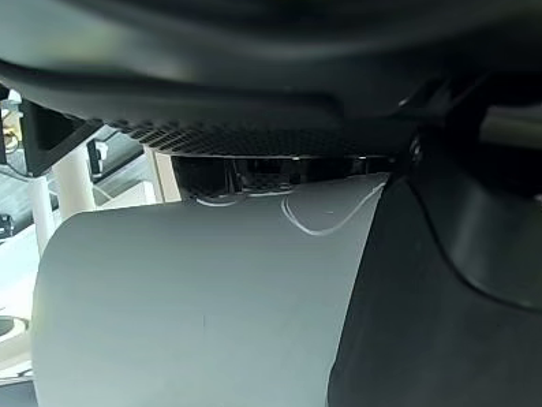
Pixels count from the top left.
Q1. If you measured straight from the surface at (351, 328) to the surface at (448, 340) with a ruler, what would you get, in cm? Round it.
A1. 2 centimetres.

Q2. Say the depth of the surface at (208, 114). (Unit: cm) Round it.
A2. 6 centimetres.

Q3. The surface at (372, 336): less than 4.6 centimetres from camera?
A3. No.

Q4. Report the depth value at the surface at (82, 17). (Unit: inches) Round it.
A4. 2 inches.

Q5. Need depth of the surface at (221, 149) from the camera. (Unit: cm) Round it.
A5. 8 centimetres.

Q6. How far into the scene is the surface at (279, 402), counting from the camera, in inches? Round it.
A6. 3 inches.

